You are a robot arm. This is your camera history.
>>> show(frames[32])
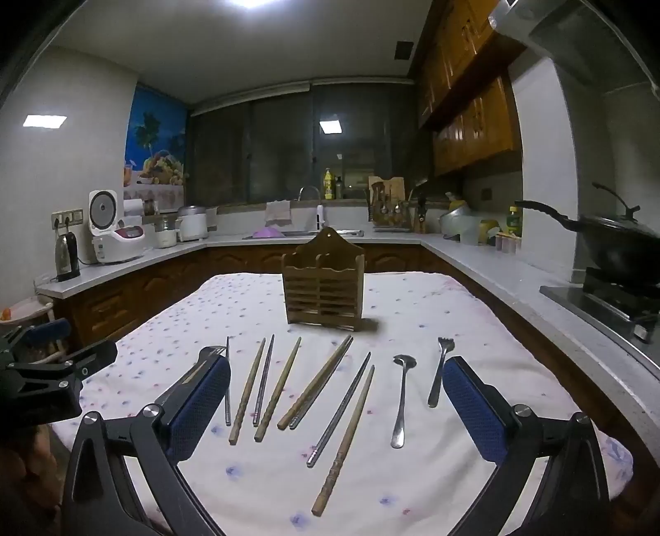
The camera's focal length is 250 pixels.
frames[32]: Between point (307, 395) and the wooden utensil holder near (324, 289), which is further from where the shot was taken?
the wooden utensil holder near (324, 289)
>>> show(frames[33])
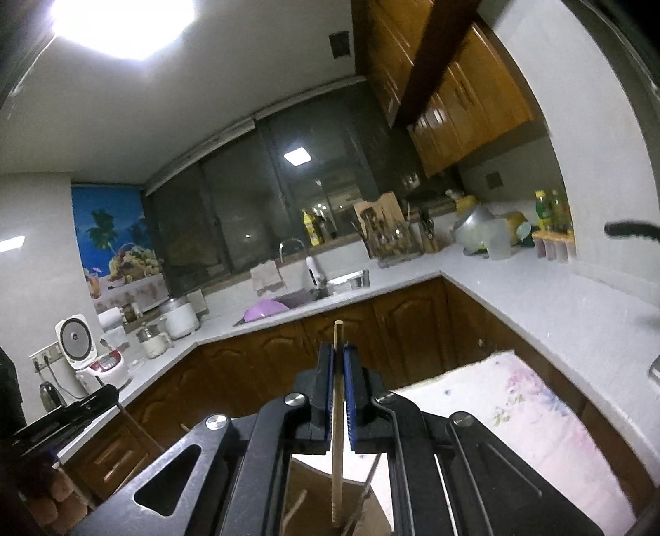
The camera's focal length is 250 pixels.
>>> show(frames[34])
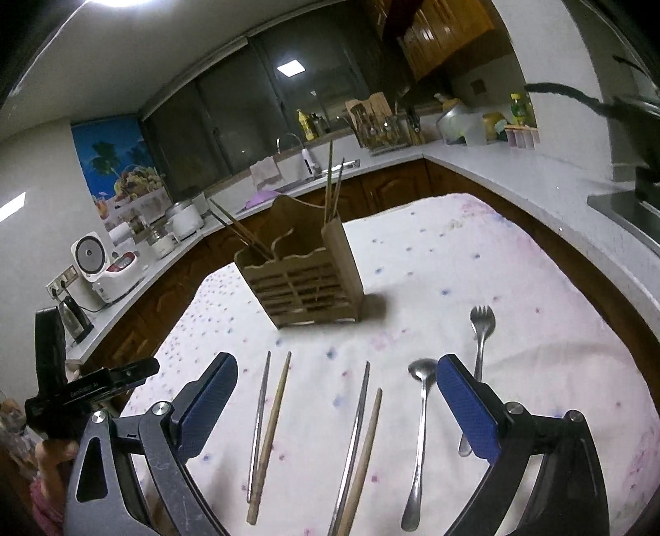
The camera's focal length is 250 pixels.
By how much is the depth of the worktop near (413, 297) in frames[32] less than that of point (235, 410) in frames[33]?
81.9 cm
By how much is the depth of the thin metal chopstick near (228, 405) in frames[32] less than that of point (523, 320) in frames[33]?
18.8 cm
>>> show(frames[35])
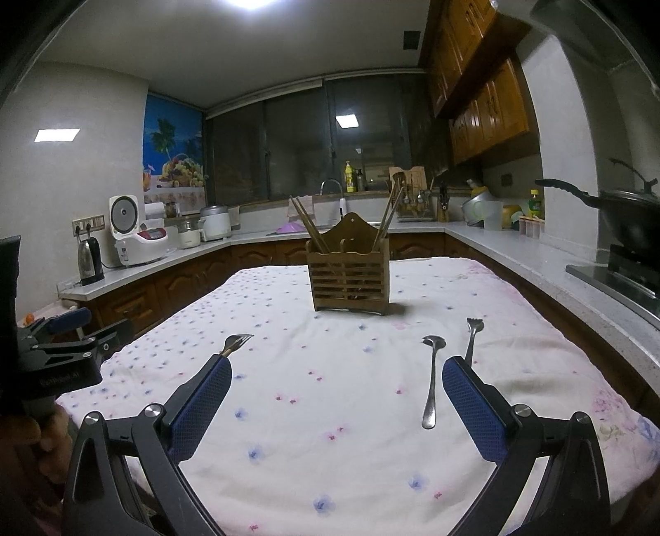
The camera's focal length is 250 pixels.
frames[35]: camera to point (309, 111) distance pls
196.4 cm
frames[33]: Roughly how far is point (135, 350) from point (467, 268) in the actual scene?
202.1 cm
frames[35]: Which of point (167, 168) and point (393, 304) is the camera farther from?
point (167, 168)
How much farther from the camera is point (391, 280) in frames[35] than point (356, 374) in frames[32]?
31.2 cm
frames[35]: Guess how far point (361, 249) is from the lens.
49.9 cm
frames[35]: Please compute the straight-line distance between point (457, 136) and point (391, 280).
163.5 cm
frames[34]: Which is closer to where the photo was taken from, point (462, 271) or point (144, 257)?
point (462, 271)
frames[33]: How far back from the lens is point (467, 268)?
95.7 cm
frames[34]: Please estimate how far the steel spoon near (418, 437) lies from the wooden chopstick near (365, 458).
5.1 cm
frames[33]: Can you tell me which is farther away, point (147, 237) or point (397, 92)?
point (147, 237)
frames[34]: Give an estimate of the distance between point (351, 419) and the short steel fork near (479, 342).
15.7 cm
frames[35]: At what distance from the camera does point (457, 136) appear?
154.4 cm
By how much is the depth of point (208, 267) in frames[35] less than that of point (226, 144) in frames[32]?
61.6 cm
